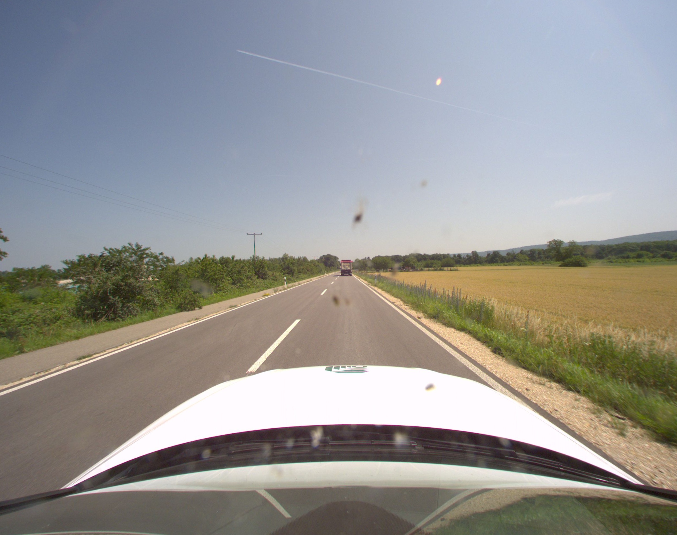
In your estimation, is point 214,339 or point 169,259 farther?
point 169,259

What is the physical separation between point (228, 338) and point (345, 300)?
7.29 m

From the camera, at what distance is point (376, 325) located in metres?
6.94

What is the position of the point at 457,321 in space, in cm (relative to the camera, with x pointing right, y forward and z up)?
(336, 726, -151)

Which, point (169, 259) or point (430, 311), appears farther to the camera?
point (169, 259)

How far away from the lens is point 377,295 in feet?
48.5

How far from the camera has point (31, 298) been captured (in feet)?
65.1

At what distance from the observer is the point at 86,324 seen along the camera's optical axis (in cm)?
958

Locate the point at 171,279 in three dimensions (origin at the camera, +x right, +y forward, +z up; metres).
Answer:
(-9.87, 15.43, -0.68)

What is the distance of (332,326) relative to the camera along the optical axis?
7111 millimetres

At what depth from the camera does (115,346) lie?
6.89 metres

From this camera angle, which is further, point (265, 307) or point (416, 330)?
point (265, 307)

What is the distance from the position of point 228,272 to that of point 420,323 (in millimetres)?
22288

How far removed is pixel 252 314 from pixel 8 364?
5.54m

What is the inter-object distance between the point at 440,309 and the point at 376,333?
324 cm

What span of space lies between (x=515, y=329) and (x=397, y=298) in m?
7.40

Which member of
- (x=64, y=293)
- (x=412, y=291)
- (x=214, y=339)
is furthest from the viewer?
(x=64, y=293)

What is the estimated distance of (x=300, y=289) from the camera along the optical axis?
2116cm

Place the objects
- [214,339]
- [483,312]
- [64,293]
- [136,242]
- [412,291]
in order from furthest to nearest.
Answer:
[136,242]
[64,293]
[412,291]
[483,312]
[214,339]

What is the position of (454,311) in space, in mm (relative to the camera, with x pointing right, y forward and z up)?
(3566, 7892, -1342)

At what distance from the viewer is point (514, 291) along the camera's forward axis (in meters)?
19.6

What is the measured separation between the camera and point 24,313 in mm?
8223

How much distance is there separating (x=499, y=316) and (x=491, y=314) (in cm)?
32
